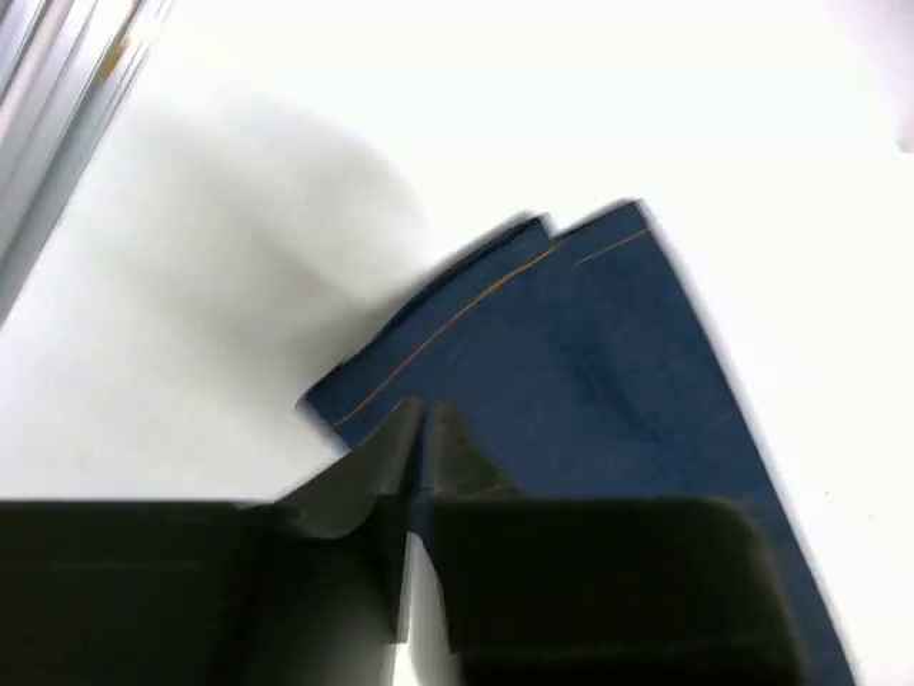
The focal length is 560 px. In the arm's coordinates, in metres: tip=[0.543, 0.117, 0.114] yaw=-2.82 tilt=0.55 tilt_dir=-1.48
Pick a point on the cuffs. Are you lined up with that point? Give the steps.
Cuffs: at (571, 242)
Spot straight below the gripper: (404, 309)
Gap right in the picture ≈ 0.072 m
Gap up in the picture ≈ 0.028 m
Picture right, in the arm's axes = (cos(yaw), sin(yaw)) = (cos(-2.82), sin(-2.82)) = (-0.949, -0.316)
Picture up, in the arm's axes = (-sin(yaw), cos(yaw)) = (0.316, -0.949)
Move = gap right × picture right + gap up × picture up = 0.072 × (-0.949, -0.316) + 0.028 × (0.316, -0.949) = (-0.059, -0.049) m
Target = tip + move = (0.543, 0.117) + (-0.059, -0.049) = (0.484, 0.068) m
Distance to move = √((-0.059)² + (-0.049)²) = 0.077 m
Lined up (within 0.02 m)? 0.077 ≥ 0.02, so no
